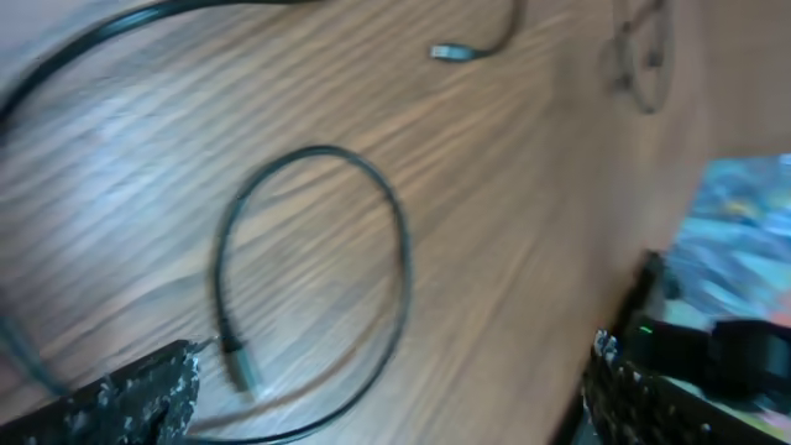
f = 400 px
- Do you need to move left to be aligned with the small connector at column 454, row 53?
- No
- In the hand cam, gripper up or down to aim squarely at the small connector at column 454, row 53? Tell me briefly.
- Move up in the image.
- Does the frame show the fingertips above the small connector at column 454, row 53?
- No.
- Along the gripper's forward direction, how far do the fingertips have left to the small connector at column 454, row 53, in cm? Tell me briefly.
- Estimated 23.9 cm.
